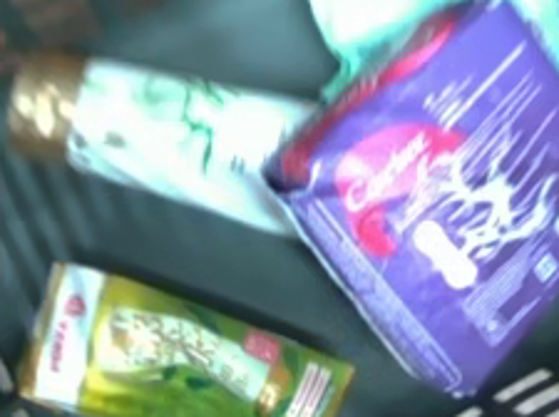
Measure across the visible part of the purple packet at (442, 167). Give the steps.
Physical span: about 11.9 cm
Edges: (366, 79), (554, 296)
Span in pixels = sqrt((554 - 366)^2 + (296 - 79)^2) = 287 px
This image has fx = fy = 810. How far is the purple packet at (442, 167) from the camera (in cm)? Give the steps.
Depth = focal length * physical span / span in pixels = 810 * 11.9 / 287 = 33.6 cm
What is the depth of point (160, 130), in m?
0.338
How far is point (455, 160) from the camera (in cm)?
31.2
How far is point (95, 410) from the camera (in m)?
0.328
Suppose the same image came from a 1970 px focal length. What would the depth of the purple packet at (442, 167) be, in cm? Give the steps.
Depth = focal length * physical span / span in pixels = 1970 * 11.9 / 287 = 81.7 cm
